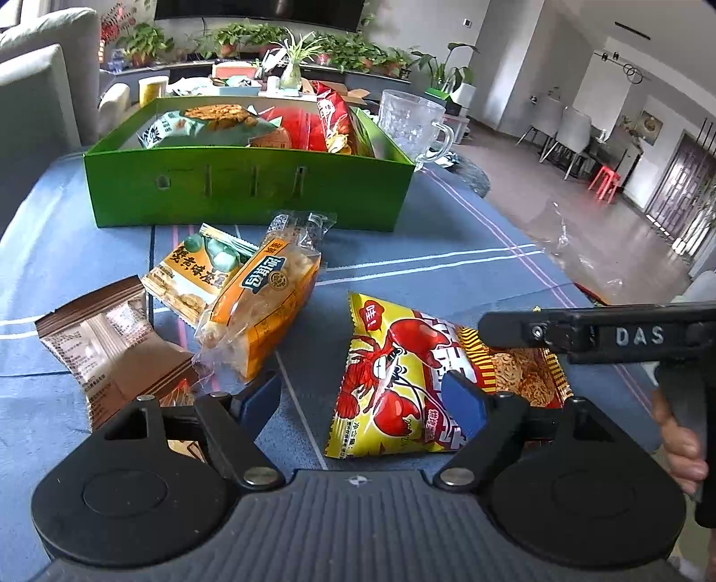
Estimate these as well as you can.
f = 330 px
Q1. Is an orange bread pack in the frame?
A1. Yes.

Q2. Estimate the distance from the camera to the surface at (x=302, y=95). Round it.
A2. The surface at (x=302, y=95) sits about 1.10 m away.

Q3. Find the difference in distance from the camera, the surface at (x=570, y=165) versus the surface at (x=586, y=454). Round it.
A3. That's about 3.21 m.

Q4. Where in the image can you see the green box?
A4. (x=251, y=188)

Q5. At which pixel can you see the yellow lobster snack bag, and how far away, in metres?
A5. (x=389, y=381), 0.15 m

